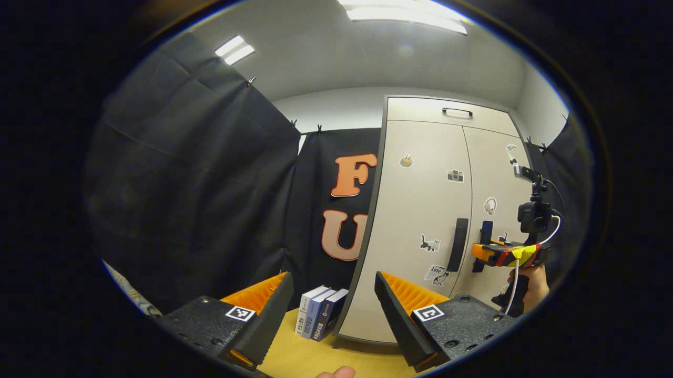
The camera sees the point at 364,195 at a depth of 1.006 m.
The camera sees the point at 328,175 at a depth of 1.123 m.
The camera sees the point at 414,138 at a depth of 0.453 m.
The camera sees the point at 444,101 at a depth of 0.464 m.
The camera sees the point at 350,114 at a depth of 1.810 m.
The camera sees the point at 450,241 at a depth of 0.329 m.
